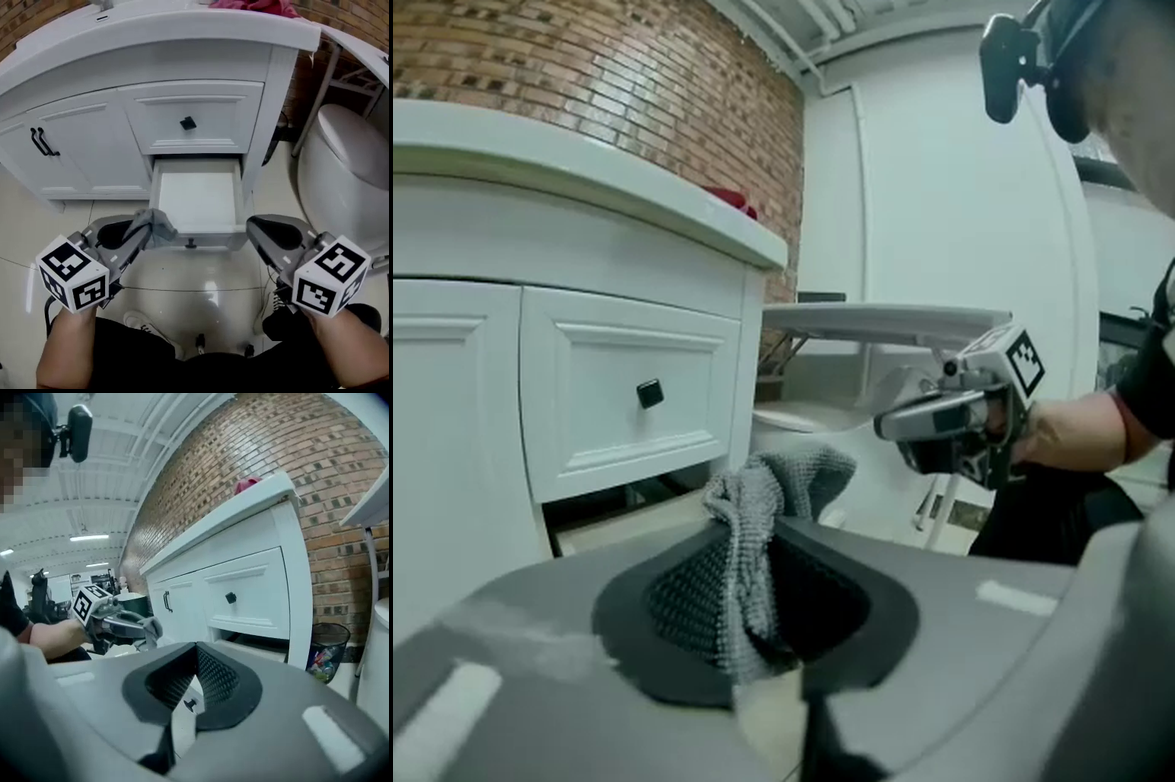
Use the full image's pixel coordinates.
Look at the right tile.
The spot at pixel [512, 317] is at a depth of 14.6 cm.
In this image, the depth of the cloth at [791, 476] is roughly 11.5 cm.
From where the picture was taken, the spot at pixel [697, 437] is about 36.6 cm away.
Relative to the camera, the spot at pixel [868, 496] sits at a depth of 68.9 cm.
